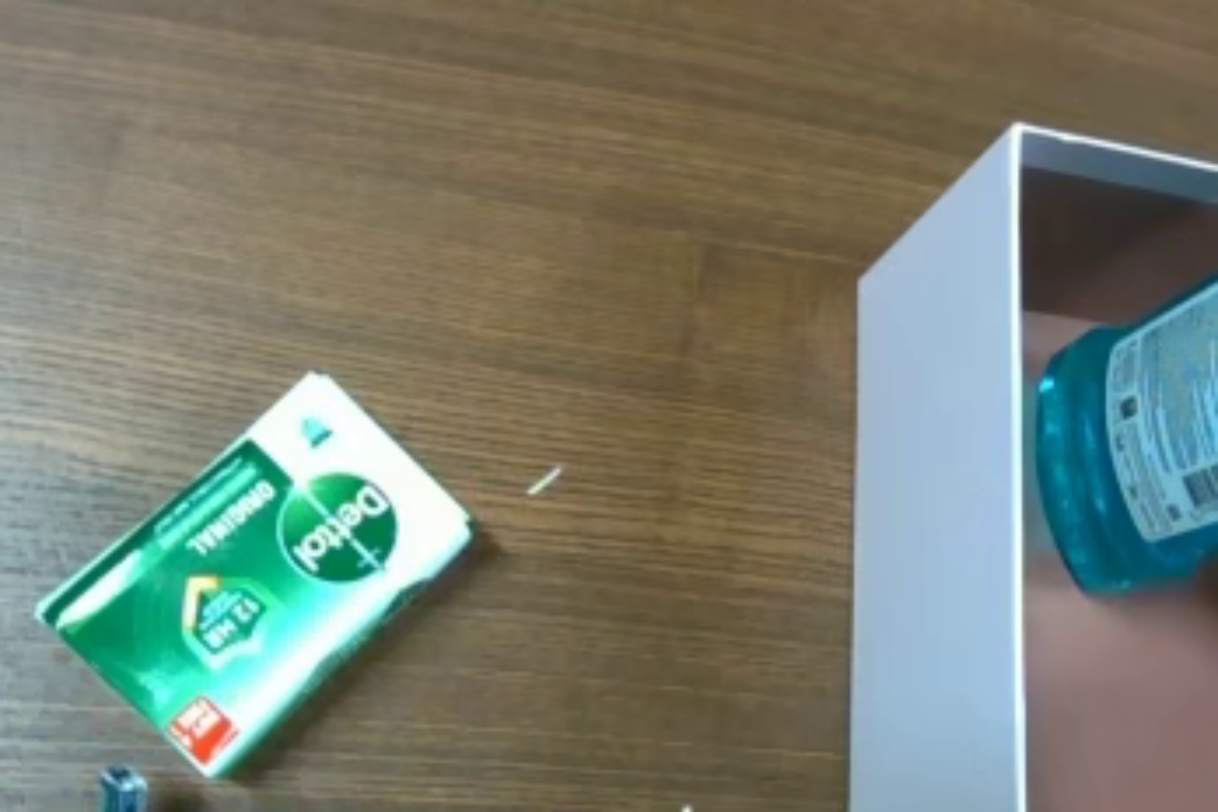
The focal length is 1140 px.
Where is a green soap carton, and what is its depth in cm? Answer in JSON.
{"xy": [215, 617], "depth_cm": 26.3}
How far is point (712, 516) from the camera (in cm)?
32.7
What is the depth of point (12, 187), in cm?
29.7
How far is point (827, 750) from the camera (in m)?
0.322
